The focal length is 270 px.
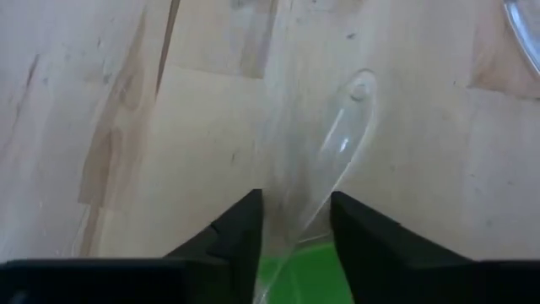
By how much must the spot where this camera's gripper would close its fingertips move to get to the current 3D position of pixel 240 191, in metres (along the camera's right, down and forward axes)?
(-0.023, -0.004, 0.000)

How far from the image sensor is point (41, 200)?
111 millimetres

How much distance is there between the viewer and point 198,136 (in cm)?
11.2

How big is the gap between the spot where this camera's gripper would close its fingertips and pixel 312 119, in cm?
3.4

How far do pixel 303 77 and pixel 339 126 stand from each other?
0.082ft

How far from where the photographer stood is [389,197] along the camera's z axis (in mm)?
105

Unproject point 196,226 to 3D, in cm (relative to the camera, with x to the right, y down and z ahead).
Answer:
(-3.1, 2.9, 10.9)

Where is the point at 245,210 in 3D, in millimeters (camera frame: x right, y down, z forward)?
(-9, 18, 86)

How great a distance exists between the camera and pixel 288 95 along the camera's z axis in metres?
0.112

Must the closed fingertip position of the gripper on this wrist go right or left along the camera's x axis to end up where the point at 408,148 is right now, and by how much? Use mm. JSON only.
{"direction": "right", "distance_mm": 43}

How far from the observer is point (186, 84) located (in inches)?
4.47

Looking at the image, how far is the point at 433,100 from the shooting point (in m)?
0.107

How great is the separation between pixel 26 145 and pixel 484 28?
0.639 ft

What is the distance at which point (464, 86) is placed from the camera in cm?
10.7

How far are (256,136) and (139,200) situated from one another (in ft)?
0.178

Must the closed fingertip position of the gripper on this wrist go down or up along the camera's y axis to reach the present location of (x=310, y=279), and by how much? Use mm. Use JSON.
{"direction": "down", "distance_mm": 30}

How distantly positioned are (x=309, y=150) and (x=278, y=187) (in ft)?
0.064

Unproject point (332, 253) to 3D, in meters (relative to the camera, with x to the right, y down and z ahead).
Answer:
(0.023, 0.038, 0.104)

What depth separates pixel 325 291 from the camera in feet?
0.344

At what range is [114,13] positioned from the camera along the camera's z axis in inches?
4.61

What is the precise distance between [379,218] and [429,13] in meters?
0.089
